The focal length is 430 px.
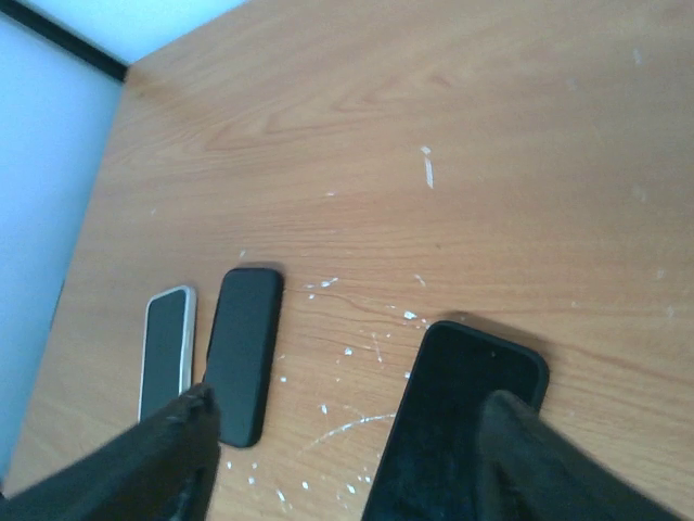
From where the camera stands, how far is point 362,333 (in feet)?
1.02

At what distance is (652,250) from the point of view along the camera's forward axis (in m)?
0.22

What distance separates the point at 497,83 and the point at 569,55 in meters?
0.05

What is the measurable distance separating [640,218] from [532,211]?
0.06 m

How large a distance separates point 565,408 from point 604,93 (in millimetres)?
185

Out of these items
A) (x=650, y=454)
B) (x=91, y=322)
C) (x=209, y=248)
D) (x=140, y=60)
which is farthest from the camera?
(x=140, y=60)

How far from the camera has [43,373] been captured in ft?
2.04

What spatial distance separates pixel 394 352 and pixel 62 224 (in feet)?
2.27

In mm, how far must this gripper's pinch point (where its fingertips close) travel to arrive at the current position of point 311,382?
243

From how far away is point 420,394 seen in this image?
0.864 feet

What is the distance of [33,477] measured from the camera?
0.56 metres

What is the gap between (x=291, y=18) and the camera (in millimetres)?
473

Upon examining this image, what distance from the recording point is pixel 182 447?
0.07 meters

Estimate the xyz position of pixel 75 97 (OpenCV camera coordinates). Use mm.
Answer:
(-477, -283, 737)

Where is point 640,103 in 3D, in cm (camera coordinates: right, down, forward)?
(16.8, -8.8, 24.0)

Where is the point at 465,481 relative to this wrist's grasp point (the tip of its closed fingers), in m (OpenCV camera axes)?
(0.065, 0.091, 0.139)

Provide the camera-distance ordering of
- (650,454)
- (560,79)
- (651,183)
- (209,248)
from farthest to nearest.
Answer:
(209,248) > (560,79) > (651,183) > (650,454)

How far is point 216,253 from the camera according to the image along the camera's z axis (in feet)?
1.45

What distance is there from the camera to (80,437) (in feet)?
1.68

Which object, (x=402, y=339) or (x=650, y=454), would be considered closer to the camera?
(x=650, y=454)

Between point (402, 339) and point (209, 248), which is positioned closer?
point (402, 339)

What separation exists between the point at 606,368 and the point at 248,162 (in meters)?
0.37

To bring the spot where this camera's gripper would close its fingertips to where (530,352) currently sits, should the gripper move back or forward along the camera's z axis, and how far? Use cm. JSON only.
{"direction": "forward", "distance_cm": 13.6}

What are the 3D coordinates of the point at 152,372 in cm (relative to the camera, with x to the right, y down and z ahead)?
(-20.1, 11.8, 43.6)

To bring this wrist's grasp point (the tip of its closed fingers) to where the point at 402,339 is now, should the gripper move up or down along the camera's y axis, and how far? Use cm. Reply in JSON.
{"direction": "down", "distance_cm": 2.3}

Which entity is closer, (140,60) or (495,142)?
(495,142)

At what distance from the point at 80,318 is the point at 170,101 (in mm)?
334
